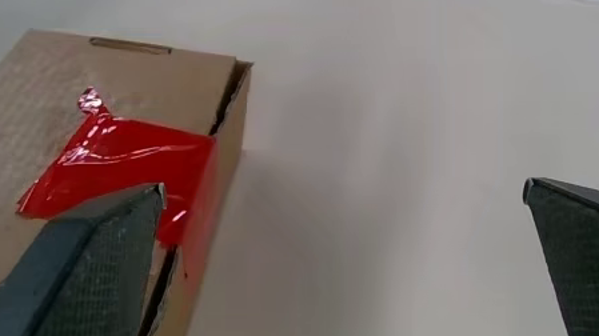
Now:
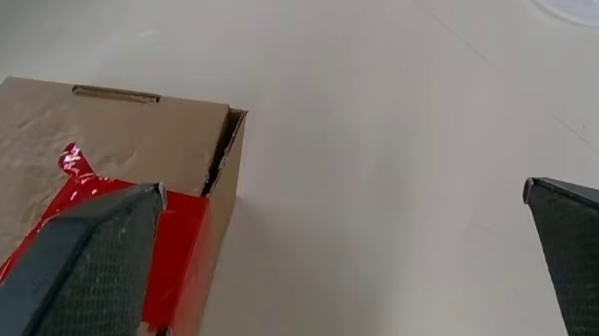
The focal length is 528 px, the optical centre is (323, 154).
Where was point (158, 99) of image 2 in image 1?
[169, 51]
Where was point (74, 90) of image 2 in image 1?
[91, 41]
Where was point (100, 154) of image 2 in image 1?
[116, 97]
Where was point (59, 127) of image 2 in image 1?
[78, 73]
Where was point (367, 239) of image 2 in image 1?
[364, 190]
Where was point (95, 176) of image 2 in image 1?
[111, 116]
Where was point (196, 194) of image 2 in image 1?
[204, 133]
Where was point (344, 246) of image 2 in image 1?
[343, 196]
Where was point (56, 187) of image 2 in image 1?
[76, 125]
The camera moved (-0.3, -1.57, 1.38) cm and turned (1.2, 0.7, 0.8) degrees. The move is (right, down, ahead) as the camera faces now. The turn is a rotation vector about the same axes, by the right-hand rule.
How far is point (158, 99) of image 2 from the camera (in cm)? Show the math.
In image 1: (169, 51)
Lens distortion: small
Without the rotation = (169, 51) rotated by (-1.2, -0.7, -0.8) degrees = (161, 64)
Shift in y = 64 − 99 = -35 px
Pixels from centre = 64 − 154 = -90 px
Depth = (focal length × move down − pixels from centre × move ahead) / shift = (528 × (-1.57) − (-90) × 1.38) / (-35) = (-828.96 − (-124.2)) / (-35) = -704.76 / (-35) = 20.1 cm
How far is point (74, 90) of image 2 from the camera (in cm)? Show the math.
In image 1: (91, 41)
Lens distortion: small
Without the rotation = (91, 41) rotated by (-1.2, -0.7, -0.8) degrees = (83, 55)
Shift in y = 55 − 90 = -35 px
Pixels from centre = 55 − 154 = -99 px
Depth = (focal length × move down − pixels from centre × move ahead) / shift = (528 × (-1.57) − (-99) × 1.38) / (-35) = (-828.96 − (-136.62)) / (-35) = -692.34 / (-35) = 19.8 cm
